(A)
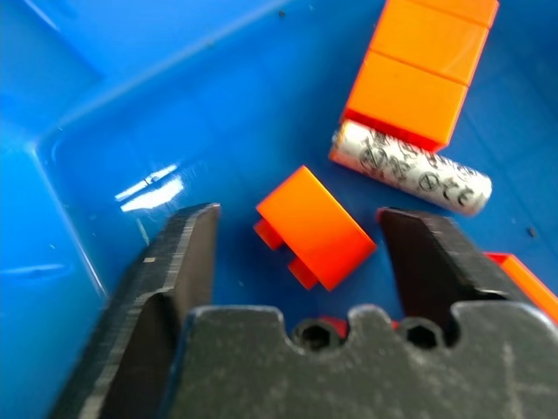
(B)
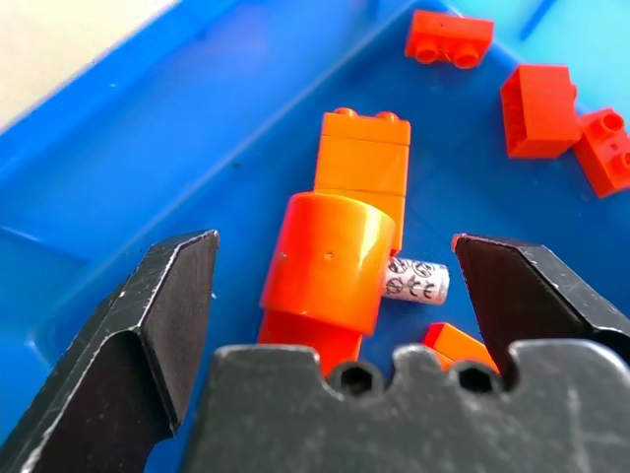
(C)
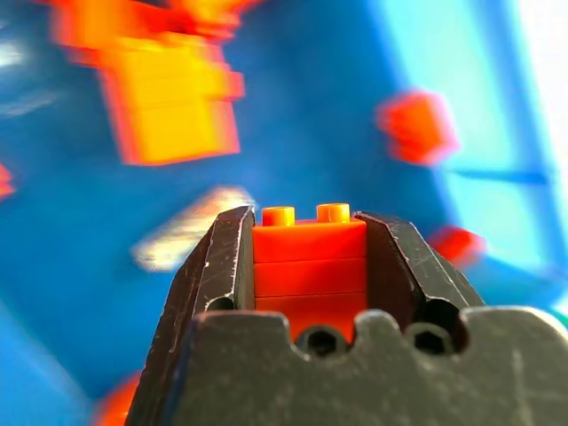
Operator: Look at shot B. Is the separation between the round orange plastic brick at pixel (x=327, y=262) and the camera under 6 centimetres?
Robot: no
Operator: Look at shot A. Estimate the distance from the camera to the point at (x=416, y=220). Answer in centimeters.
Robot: 9.1 centimetres
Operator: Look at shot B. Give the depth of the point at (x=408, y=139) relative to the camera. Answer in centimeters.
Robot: 13.7 centimetres
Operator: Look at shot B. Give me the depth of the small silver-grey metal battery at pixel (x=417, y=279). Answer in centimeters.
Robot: 12.5 centimetres
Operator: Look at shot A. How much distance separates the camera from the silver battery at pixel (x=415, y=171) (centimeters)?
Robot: 10.0 centimetres
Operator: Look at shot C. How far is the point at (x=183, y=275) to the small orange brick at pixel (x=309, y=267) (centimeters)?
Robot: 3.6 centimetres
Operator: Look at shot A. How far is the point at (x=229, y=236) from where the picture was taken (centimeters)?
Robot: 11.5 centimetres
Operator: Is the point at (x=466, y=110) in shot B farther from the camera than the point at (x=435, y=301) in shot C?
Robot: yes
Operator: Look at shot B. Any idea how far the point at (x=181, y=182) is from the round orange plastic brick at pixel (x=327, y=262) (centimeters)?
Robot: 7.0 centimetres
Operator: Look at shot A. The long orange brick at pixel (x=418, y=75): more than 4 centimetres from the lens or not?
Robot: yes
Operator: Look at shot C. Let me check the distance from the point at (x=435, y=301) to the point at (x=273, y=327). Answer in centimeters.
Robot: 3.0 centimetres
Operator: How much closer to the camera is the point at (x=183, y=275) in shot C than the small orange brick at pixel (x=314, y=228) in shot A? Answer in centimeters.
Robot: 2.3 centimetres
